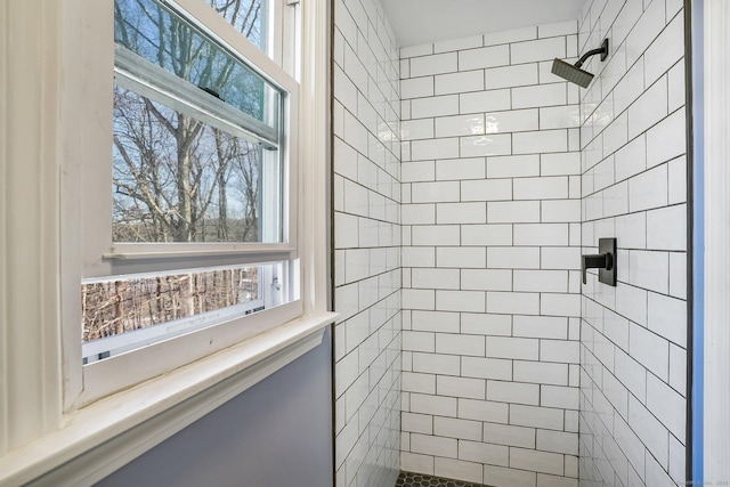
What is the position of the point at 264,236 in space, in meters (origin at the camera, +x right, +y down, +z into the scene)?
(-0.24, -0.02, 0.83)

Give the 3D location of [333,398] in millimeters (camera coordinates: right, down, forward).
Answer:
(-94, 463, 1041)

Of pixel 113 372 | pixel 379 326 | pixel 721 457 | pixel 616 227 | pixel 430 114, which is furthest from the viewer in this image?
pixel 430 114

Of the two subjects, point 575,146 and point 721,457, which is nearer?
point 721,457

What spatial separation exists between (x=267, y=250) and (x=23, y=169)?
1.48 feet

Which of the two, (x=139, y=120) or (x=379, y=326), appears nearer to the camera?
(x=139, y=120)

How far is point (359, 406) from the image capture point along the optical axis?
1276 mm

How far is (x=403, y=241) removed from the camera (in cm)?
188

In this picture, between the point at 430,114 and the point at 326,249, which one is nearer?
the point at 326,249

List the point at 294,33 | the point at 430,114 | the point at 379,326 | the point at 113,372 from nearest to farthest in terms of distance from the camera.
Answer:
the point at 113,372
the point at 294,33
the point at 379,326
the point at 430,114

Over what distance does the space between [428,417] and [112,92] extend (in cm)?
189

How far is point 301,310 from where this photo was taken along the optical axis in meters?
0.93

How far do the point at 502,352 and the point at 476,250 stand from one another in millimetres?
526

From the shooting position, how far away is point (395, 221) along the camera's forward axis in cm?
175

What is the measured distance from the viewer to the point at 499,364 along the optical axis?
1742 mm

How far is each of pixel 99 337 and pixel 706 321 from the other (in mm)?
1109

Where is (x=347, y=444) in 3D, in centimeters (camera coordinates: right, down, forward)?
(-6, 66, 115)

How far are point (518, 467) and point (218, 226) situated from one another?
6.07 ft

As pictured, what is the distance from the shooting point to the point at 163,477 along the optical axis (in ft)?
1.64

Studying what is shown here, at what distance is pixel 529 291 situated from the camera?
1.70 m

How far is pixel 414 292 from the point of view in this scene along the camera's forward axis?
1.86 metres

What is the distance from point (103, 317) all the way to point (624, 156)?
1408 mm

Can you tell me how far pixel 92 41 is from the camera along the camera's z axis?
45 centimetres
